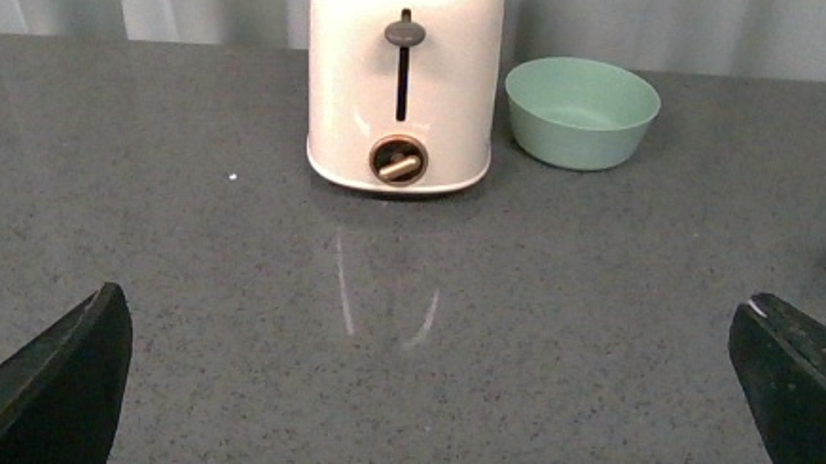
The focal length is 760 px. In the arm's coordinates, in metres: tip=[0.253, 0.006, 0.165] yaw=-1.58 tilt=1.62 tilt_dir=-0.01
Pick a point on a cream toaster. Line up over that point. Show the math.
Cream toaster: at (406, 27)
Where the gripper would land: below the picture
Gap right in the picture: about 0.023 m
Gap up in the picture: about 0.356 m
Picture right, in the arm's axes = (cos(yaw), sin(yaw)) = (cos(-1.58), sin(-1.58)) = (-0.009, -1.000)
Picture up, in the arm's axes = (-sin(yaw), cos(yaw)) = (1.000, -0.009)
Move = gap right * picture right + gap up * picture up = 0.023 * (-0.009, -1.000) + 0.356 * (1.000, -0.009) = (0.356, -0.026) m
Goal = tip + move = (0.253, 0.006) + (0.356, -0.026) = (0.609, -0.020) m
Distance to move = sqrt(0.356^2 + (-0.026)^2) = 0.357 m
Lined up before the move (within 0.02 m)? 0.357 >= 0.02, so no
